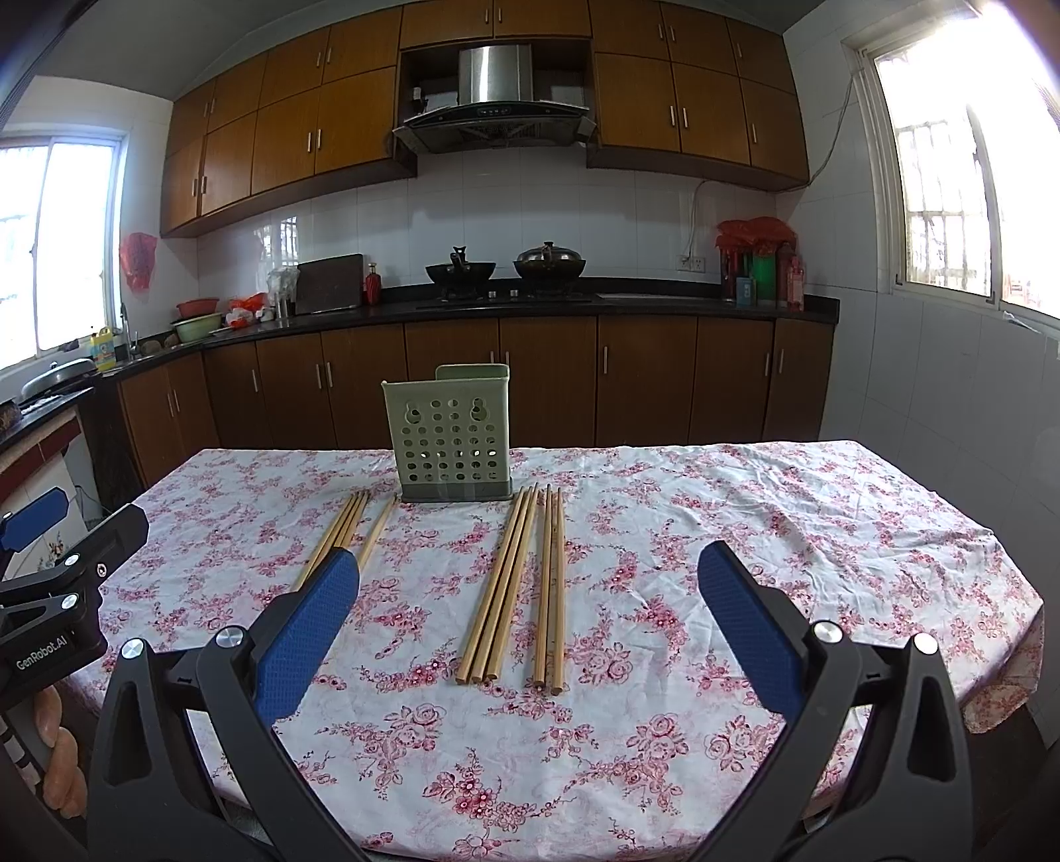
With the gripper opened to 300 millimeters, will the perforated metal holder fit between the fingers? yes
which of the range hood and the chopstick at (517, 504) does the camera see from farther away the range hood
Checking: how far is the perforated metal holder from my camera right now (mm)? roughly 403 millimeters
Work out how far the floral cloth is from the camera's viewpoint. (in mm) roughly 180 millimeters
